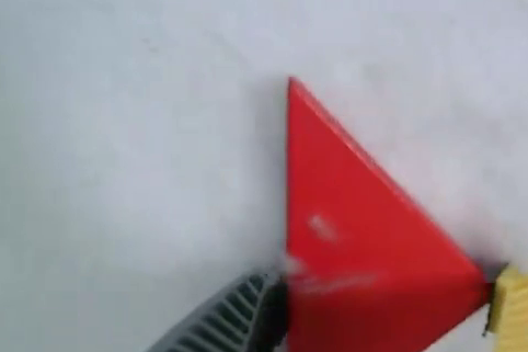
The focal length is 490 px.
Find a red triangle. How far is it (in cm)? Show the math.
Pixel: (382, 284)
Edge pixels: (298, 263), (471, 262)
Apparent span = √((471 − 298)² + (263 − 262)²) = 173 px
Physical span ≈ 3.8 cm
Distance = focal length × physical span ÷ apparent span = 490 × 3.8 ÷ 173 = 10.8 cm
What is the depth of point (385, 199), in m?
0.104
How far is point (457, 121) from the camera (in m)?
0.101
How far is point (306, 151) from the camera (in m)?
0.102
